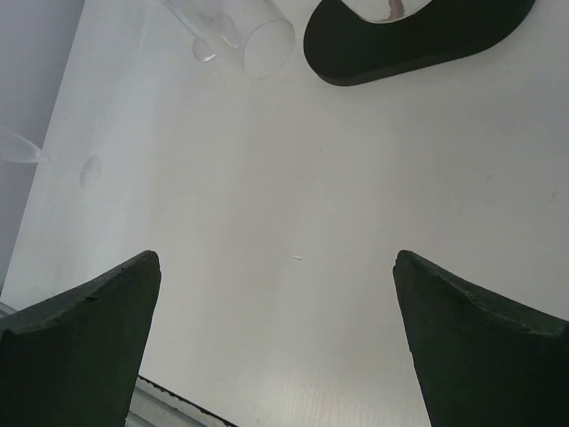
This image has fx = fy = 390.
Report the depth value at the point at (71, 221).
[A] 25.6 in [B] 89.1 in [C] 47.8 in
A

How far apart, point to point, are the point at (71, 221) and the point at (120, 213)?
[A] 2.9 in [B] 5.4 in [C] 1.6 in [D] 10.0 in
B

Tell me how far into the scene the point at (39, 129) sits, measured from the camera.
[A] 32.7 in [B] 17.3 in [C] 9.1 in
A

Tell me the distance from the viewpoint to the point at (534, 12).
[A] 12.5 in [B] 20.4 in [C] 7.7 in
A

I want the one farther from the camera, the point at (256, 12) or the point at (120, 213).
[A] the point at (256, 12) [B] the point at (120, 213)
B

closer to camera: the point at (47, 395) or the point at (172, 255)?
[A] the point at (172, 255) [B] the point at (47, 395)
B

